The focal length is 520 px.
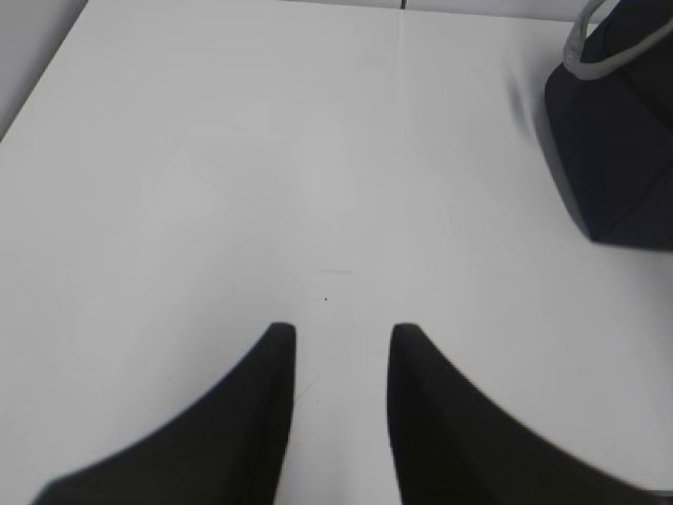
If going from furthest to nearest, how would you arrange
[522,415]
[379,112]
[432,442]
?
[379,112] → [522,415] → [432,442]

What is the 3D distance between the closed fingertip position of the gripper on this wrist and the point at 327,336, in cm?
27.0

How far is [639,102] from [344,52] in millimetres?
338

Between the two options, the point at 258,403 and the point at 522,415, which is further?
the point at 522,415

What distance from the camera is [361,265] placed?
0.429 metres

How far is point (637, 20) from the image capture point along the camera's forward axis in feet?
1.412

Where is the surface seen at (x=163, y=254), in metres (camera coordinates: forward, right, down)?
(0.425, -0.142, 0.015)

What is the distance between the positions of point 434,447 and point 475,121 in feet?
1.718

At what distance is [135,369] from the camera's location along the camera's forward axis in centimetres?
36.1

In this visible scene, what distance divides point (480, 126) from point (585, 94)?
4.18 inches

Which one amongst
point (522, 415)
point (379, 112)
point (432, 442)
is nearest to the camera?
point (432, 442)

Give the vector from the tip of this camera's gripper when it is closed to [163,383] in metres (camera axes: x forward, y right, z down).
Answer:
(0.237, -0.121, 0.070)

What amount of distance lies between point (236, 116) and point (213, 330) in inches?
9.90

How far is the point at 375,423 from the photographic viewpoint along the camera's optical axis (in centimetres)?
34.7

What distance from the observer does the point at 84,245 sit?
426 mm

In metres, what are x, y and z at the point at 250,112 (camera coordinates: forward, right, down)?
(0.548, -0.091, -0.130)

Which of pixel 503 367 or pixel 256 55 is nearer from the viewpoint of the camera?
pixel 503 367

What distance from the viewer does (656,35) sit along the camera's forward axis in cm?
39.6

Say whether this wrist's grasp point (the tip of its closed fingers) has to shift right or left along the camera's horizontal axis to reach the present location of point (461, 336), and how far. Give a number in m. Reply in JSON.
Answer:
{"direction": "right", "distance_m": 0.092}

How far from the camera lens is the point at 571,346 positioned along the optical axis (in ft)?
1.287

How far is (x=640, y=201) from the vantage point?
1.371 feet

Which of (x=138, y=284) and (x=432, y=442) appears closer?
(x=432, y=442)

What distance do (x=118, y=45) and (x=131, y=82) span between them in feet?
0.251

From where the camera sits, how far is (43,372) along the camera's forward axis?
1.170 ft

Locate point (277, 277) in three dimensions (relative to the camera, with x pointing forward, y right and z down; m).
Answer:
(0.417, -0.048, 0.034)

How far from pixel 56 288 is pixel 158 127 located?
19.7cm

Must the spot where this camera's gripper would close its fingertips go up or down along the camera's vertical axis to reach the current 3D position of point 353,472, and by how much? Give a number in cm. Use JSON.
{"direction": "down", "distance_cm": 11.8}
